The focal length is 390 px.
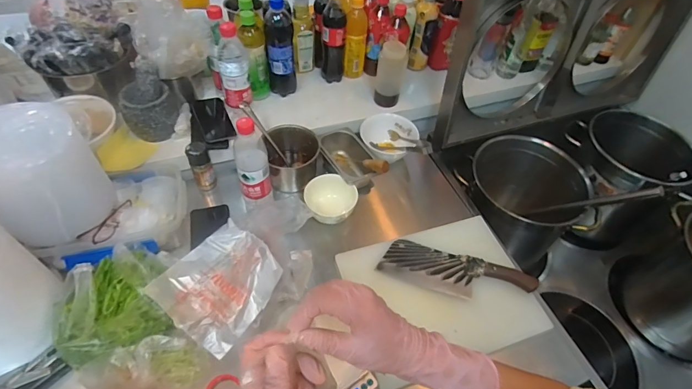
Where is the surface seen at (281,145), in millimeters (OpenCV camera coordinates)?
(-149, -114, 918)

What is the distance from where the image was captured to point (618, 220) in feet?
3.990

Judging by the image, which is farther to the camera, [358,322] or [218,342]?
[218,342]

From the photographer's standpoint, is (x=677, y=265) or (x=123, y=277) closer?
(x=123, y=277)

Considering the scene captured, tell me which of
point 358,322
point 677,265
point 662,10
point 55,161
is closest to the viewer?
point 358,322

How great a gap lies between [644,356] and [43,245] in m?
1.456

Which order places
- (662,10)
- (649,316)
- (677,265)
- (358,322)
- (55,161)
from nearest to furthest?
(358,322)
(55,161)
(677,265)
(649,316)
(662,10)

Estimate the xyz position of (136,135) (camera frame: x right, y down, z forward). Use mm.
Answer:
(-462, -131, 883)

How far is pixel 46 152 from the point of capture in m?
0.623

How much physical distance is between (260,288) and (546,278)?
44.03 inches

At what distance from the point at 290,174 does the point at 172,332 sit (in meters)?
0.393

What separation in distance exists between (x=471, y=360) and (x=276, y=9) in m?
0.811

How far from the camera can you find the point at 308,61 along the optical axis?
3.502ft

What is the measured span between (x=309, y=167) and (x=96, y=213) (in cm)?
41.7

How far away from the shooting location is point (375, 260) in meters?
0.791

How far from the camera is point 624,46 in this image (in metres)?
1.244

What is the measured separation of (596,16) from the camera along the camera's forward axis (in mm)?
1002

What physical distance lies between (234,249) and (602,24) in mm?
1271

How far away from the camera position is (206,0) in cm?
120.6

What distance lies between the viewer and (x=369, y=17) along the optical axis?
1028 millimetres

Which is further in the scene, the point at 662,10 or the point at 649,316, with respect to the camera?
the point at 662,10

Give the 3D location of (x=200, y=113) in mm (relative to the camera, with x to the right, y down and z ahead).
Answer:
(-376, -211, 1028)

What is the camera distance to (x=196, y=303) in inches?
26.37
